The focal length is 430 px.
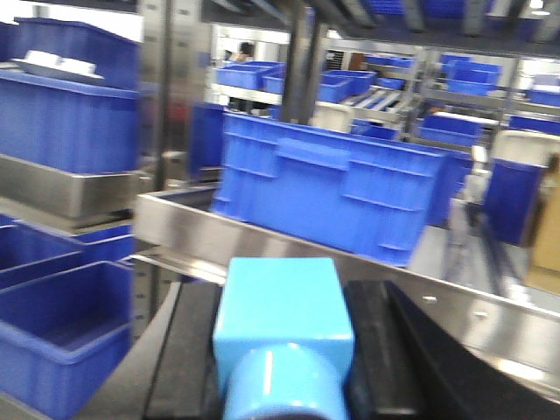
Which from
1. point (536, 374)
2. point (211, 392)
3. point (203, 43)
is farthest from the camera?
point (203, 43)

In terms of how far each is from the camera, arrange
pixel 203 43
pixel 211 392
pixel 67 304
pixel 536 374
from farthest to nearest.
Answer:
pixel 67 304
pixel 203 43
pixel 536 374
pixel 211 392

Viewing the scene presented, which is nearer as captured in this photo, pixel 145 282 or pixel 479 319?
pixel 479 319

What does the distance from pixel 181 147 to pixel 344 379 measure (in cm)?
75.2

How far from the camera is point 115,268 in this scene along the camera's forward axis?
1.183 metres

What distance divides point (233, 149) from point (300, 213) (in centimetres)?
14.9

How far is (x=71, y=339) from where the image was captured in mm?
1045

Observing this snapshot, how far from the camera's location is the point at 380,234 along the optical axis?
2.011 feet

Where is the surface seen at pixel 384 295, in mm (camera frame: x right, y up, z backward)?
(25, -24, -104)

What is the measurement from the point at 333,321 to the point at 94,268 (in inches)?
45.92

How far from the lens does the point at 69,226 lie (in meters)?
0.773

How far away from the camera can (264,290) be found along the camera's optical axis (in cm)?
10.2

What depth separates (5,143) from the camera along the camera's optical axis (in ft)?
2.436

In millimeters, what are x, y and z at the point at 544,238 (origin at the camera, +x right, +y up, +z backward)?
(329, -53, -540)

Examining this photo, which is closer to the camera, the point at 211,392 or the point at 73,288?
the point at 211,392

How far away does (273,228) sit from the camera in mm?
678

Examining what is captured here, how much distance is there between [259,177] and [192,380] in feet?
1.978

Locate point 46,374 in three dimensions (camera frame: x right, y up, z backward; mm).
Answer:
(-479, -367, -888)

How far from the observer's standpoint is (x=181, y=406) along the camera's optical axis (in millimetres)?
73

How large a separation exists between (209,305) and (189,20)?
0.722 metres

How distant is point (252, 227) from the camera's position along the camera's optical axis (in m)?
0.642

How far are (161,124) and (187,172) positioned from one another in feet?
0.351

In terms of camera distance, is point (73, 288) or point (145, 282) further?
point (73, 288)
